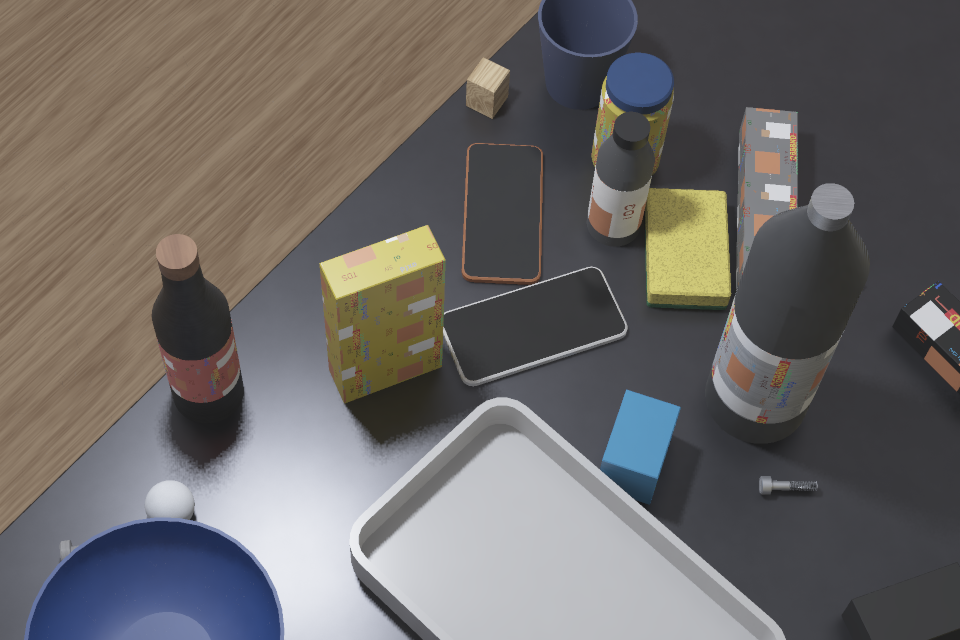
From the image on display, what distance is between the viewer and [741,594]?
4.504ft

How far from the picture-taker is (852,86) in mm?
1661

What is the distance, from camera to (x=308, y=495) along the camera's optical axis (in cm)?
144.2

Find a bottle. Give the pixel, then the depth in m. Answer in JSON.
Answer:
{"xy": [621, 182], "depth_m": 1.476}

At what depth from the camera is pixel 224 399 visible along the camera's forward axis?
56.83 inches

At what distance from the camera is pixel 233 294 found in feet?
8.048

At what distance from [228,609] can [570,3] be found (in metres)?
0.631

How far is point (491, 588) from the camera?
4.612 feet

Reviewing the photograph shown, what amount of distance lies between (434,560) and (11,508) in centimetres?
104.7

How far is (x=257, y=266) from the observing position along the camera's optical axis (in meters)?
2.476

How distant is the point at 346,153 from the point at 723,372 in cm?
124.8

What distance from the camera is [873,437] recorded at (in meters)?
1.485

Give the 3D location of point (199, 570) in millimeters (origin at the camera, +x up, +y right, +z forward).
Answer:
(-198, -222, 1387)

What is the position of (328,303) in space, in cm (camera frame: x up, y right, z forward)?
(1.3, -11.8, 136.7)

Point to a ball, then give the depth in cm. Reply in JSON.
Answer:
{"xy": [170, 501], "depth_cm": 139.3}

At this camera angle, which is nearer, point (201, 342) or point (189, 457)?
point (201, 342)

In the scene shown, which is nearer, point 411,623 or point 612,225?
point 411,623

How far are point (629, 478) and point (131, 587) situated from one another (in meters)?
0.406

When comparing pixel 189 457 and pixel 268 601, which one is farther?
pixel 189 457
